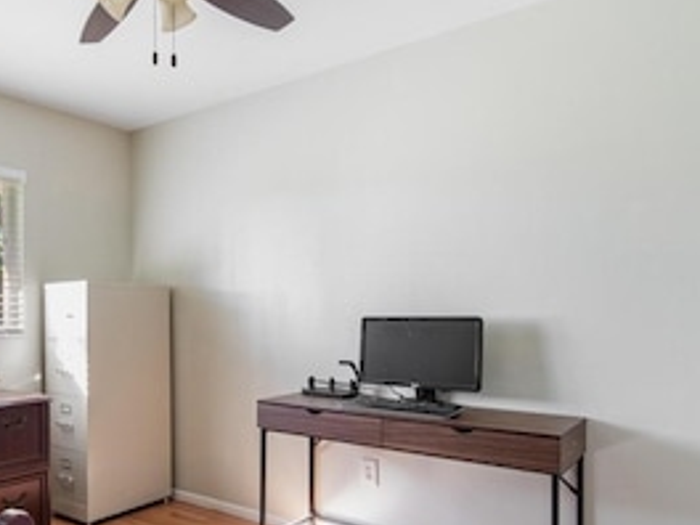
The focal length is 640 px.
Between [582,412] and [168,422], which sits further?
[168,422]

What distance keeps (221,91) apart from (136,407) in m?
1.88

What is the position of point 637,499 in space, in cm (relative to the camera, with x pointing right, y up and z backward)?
(101, -91, -275)

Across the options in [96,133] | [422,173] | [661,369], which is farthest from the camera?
[96,133]

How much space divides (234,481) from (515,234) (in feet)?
6.53

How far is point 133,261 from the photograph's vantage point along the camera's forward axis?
416 cm

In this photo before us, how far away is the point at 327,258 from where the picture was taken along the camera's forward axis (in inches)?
136

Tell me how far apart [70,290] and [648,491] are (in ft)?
9.12

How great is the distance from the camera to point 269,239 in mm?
3632

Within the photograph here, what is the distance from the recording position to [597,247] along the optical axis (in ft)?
9.48

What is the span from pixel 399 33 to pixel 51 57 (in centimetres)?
163

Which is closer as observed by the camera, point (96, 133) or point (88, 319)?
point (88, 319)

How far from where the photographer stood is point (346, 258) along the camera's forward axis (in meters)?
3.40

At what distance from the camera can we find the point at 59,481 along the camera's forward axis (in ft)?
10.8

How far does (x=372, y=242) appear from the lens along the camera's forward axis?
3.34 meters

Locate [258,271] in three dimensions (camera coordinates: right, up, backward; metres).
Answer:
(-0.55, -0.06, -3.65)

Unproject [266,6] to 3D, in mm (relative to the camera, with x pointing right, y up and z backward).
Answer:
(-307, 840, -2198)

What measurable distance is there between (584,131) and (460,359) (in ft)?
3.37

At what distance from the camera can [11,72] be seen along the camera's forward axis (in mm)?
3047

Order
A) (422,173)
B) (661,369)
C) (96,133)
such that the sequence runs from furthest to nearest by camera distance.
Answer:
(96,133) > (422,173) > (661,369)

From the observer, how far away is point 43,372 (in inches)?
135

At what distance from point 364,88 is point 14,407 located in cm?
238

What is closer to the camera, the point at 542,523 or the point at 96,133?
the point at 542,523
